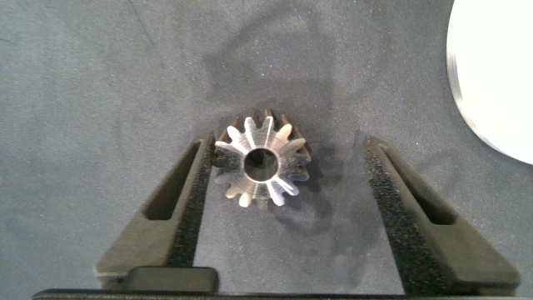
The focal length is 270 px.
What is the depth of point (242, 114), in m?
0.136
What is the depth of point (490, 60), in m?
0.125
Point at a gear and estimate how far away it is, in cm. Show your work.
Position in the image: (267, 157)
Edges: (224, 159), (310, 159)
Apparent size = 310 - 224 = 86 px
Physical size ≈ 3.6 cm
Distance = focal length · physical size / apparent size = 270 · 3.6 / 86 = 11.3 cm
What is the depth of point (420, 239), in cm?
7.5
